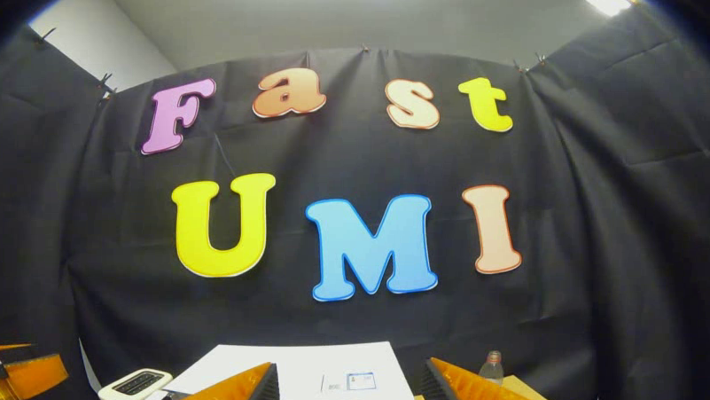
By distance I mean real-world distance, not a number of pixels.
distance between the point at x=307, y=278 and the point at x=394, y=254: 25.0 centimeters
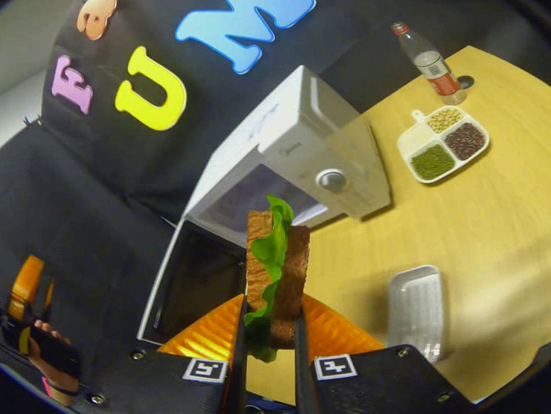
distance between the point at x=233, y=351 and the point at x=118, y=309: 144.9 centimeters
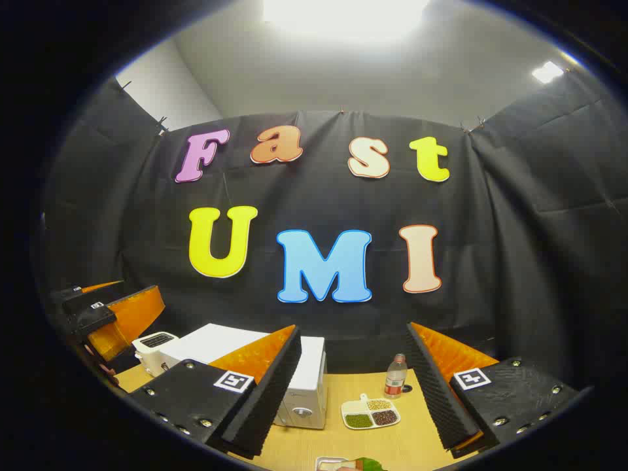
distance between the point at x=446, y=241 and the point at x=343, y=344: 63.7 centimeters
